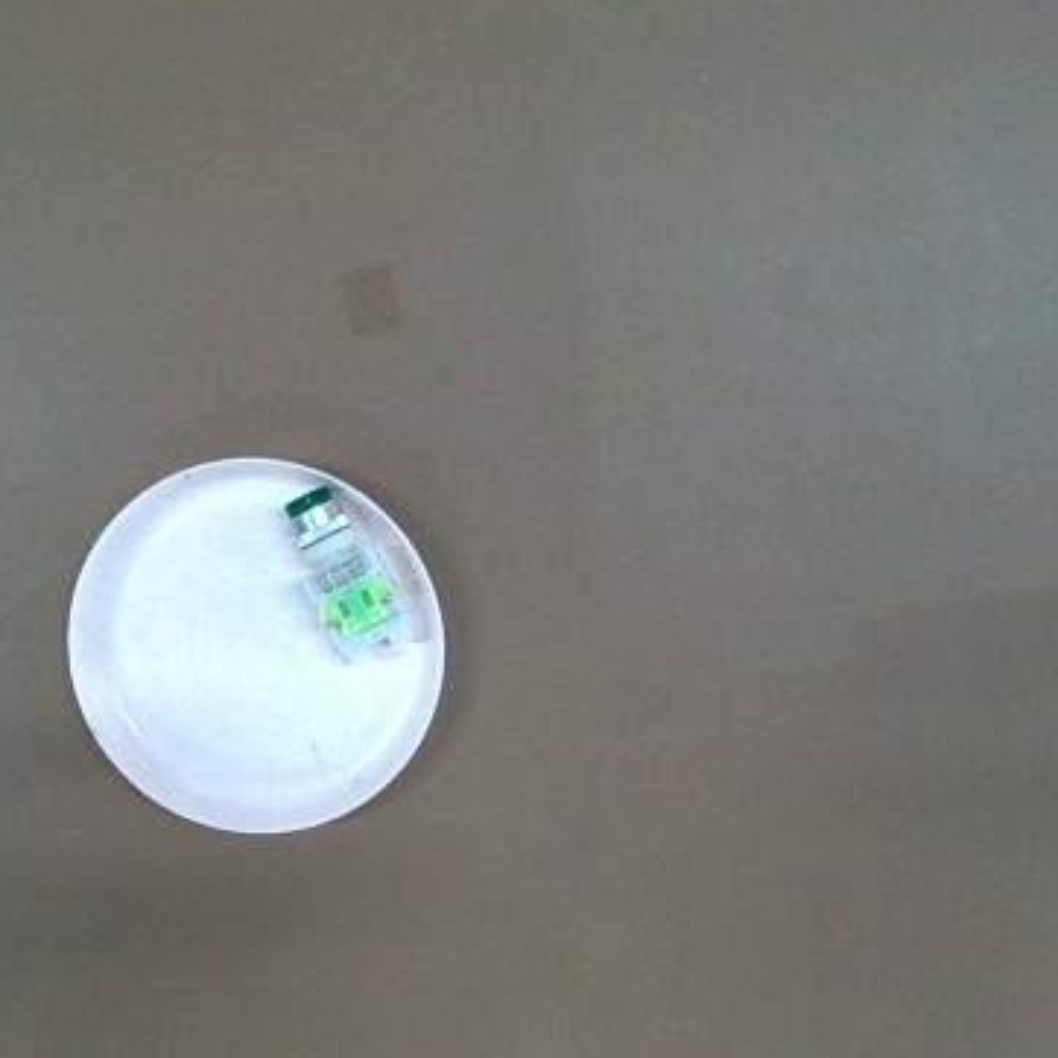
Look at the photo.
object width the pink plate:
0.188m
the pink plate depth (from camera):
0.573m
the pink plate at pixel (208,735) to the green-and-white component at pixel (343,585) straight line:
0.109m
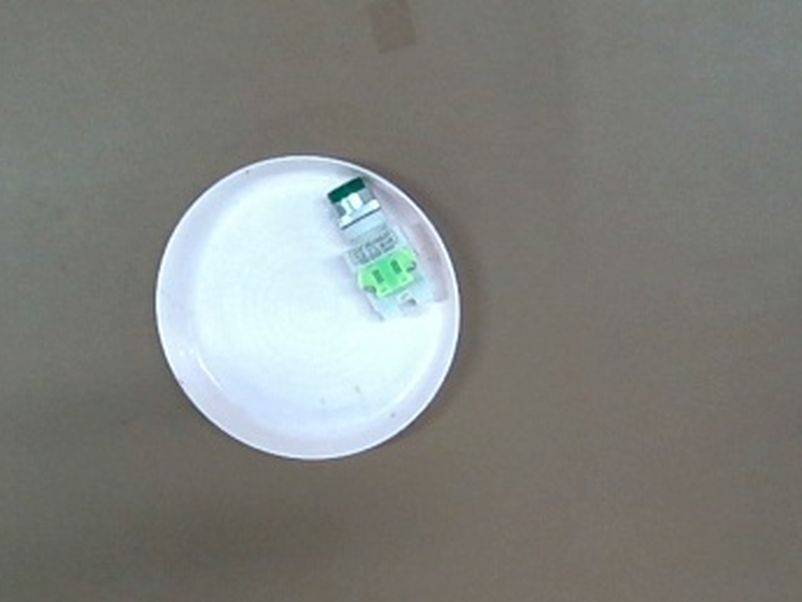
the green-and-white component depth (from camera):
0.525m
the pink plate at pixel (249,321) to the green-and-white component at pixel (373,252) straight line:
0.095m
